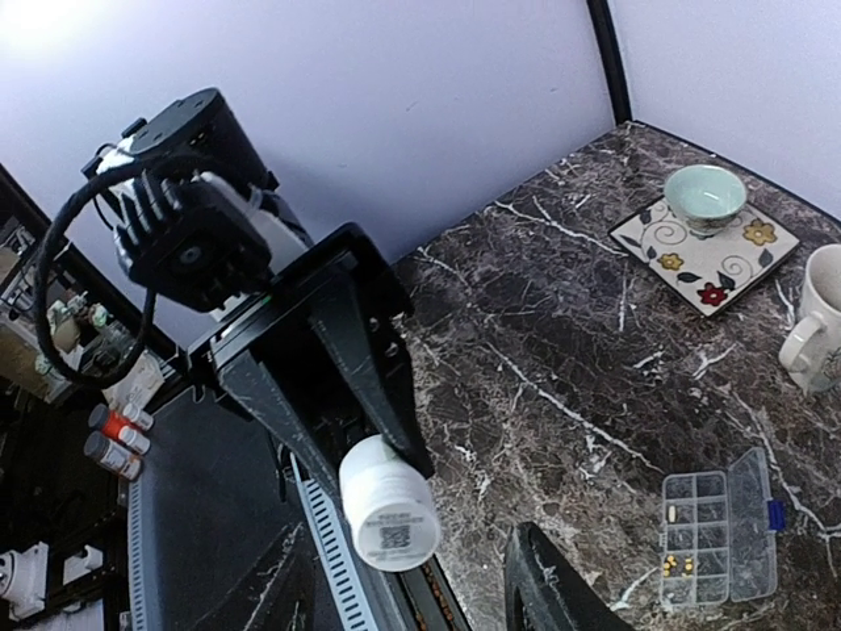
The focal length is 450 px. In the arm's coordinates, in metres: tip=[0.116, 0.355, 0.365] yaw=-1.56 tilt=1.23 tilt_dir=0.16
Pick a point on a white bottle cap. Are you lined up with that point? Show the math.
White bottle cap: at (386, 498)
Spot straight below the gripper: (561, 620)
Offset right in the image ≈ -0.013 m
Offset up in the image ≈ 0.017 m
Image right, in the arm's axes = (cos(yaw), sin(yaw)) = (cos(-1.56), sin(-1.56)) = (0.011, -1.000)
Image up, in the arm's axes = (-sin(yaw), cos(yaw)) = (1.000, 0.011)
Move = offset right × image right + offset up × image up = -0.013 × (0.011, -1.000) + 0.017 × (1.000, 0.011) = (0.017, 0.013) m
New position = tip + move = (0.116, 0.355) + (0.017, 0.013) = (0.133, 0.368) m
Length of the move = √(0.017² + 0.013²) = 0.021 m
Lined up (within 0.02 m)? 0.021 ≥ 0.02, so no
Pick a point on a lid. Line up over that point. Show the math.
Lid: at (752, 542)
Spot straight below the gripper: (561, 620)
Offset right in the image ≈ 0.192 m
Offset up in the image ≈ 0.025 m
Image right, in the arm's axes = (cos(yaw), sin(yaw)) = (cos(-1.56), sin(-1.56)) = (0.011, -1.000)
Image up, in the arm's axes = (-sin(yaw), cos(yaw)) = (1.000, 0.011)
Move = offset right × image right + offset up × image up = 0.192 × (0.011, -1.000) + 0.025 × (1.000, 0.011) = (0.027, -0.192) m
New position = tip + move = (0.116, 0.355) + (0.027, -0.192) = (0.143, 0.163) m
Length of the move = √(0.027² + (-0.192)²) = 0.194 m
Lined up before moving (within 0.02 m)? 0.194 ≥ 0.02, so no
